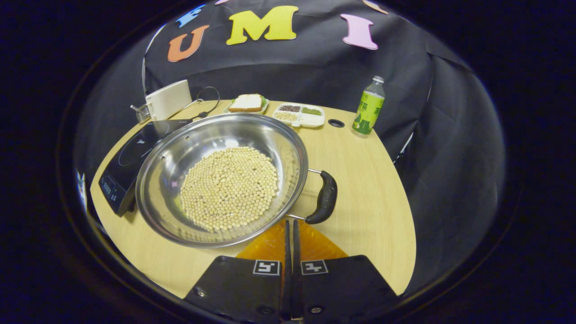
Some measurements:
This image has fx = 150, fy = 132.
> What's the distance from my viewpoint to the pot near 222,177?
22 cm
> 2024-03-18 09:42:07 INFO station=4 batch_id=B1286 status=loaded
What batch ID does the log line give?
The batch ID in the log line is B1286.
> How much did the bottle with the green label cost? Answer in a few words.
Can't tell from the photo.
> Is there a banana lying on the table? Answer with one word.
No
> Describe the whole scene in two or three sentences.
A large metal pan filled with pale round beads or beans sits on a light wooden table, with a gripper's jaws in front of it. Around it are a dark cooktop, a white appliance, a sandwich, a divided tray of food and a green bottle. Behind the table hangs dark fabric with large colourful letters on it.
